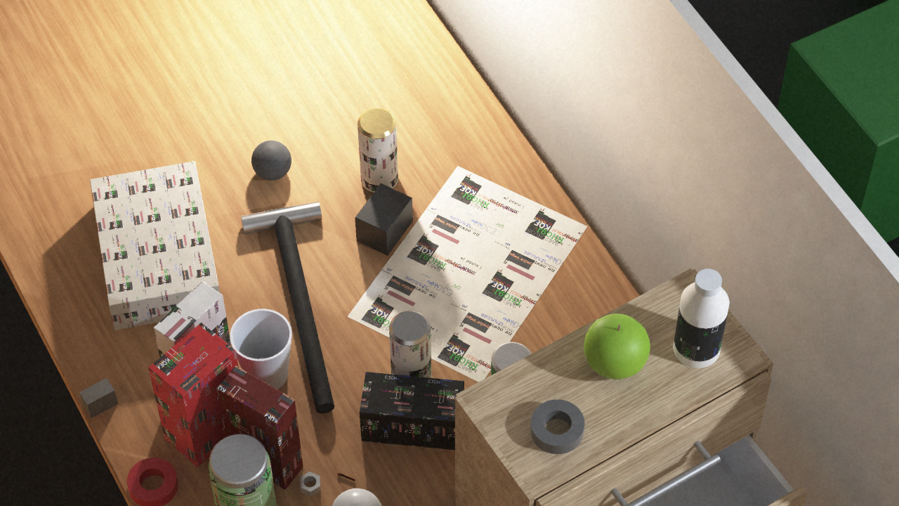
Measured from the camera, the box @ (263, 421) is 2.56 m away.
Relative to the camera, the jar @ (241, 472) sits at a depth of 2.54 m.
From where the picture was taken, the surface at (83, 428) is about 3.63 m away.
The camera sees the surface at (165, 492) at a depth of 2.66 m.
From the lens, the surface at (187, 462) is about 2.70 m away.
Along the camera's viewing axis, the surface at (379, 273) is 2.87 m out.
